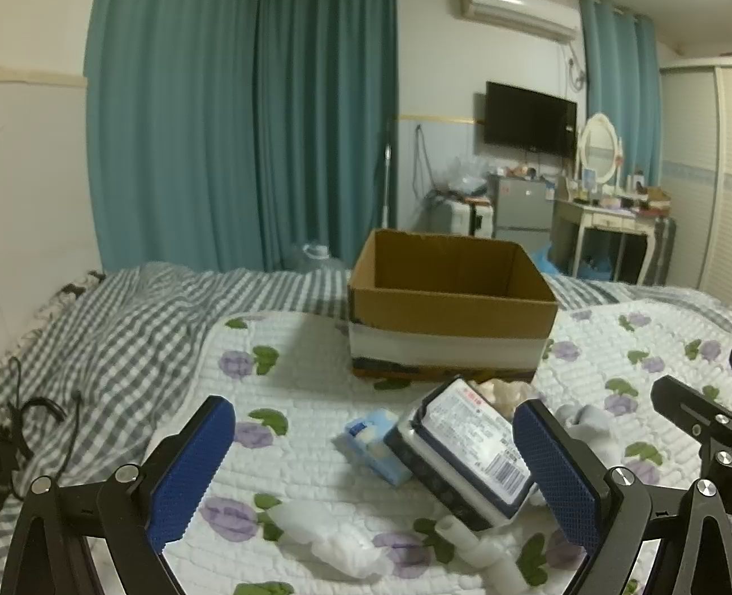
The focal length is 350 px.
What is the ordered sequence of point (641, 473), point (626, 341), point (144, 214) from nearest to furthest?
point (641, 473), point (626, 341), point (144, 214)

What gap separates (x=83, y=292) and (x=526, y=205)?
2062 mm

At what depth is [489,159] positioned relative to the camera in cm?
207.9

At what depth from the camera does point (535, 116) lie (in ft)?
6.291

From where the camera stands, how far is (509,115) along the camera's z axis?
6.313ft

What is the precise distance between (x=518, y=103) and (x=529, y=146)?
0.993ft

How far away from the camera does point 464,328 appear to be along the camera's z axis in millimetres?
340

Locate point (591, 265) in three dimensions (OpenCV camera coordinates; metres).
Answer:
(1.583, -0.233, 2.075)

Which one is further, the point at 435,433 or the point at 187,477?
the point at 435,433

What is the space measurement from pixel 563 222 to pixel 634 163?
94.7 cm

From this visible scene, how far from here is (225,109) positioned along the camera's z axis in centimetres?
147.5

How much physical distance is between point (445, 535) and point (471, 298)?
0.214 m

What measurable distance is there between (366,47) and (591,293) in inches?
82.68

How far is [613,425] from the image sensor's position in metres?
0.295

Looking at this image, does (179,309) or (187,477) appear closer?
(187,477)

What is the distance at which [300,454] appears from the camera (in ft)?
0.949

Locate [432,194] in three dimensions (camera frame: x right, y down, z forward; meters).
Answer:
(0.429, -0.666, 2.149)

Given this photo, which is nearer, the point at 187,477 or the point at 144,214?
the point at 187,477

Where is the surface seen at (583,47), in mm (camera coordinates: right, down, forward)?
(1640, -1909, 1736)

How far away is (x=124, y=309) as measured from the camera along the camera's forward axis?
1.295ft

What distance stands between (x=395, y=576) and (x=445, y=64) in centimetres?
244.7

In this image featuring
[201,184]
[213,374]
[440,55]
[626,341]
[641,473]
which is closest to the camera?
[641,473]

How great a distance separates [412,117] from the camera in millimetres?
2008
